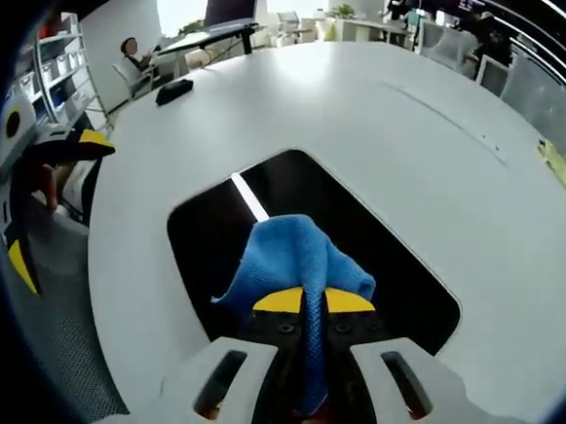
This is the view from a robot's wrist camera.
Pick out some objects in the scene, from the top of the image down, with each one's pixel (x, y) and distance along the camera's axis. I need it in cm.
- black pouch: [170, 91]; 34.3 cm
- black glass panel: [208, 233]; 15.6 cm

